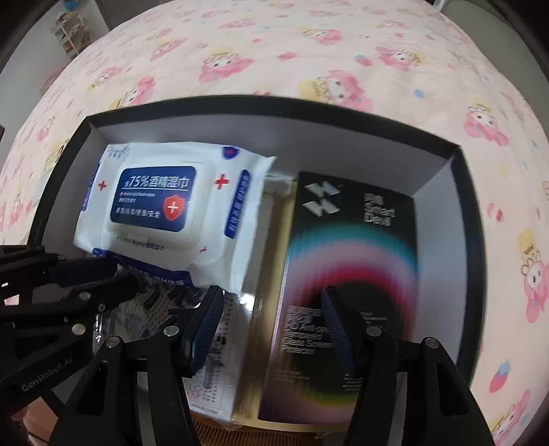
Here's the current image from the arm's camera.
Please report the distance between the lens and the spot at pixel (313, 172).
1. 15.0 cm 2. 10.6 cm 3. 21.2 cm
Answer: 1
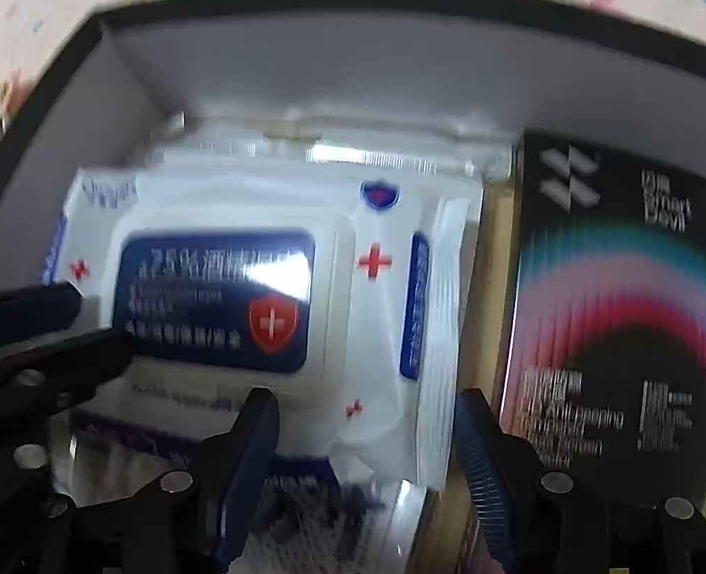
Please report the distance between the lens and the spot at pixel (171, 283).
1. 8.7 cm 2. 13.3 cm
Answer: 2
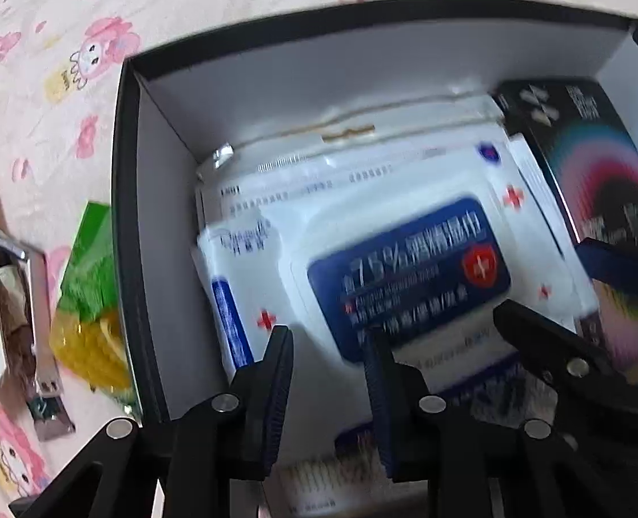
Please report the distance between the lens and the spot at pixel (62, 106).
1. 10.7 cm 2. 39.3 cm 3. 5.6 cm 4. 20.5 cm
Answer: 4
